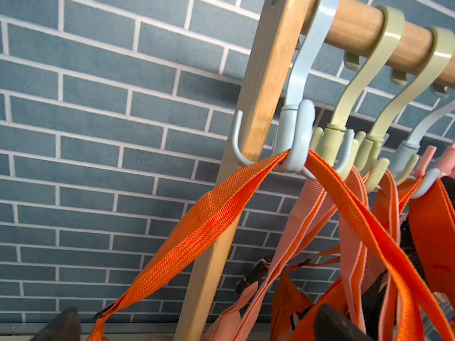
**Question:** Is the pale blue hook at (300, 136) located on the left relative to the gripper in this image? Write 1 for yes and 0 for no.
**Answer:** 0

**Question:** The pale blue hook at (300, 136): how far in front of the fingers, along the direction the hand points in millimeters? Answer in a sentence.
**Answer:** Moving straight along its axis, the tool tip reaches the level of the pale blue hook at (300, 136) after 80 millimetres.

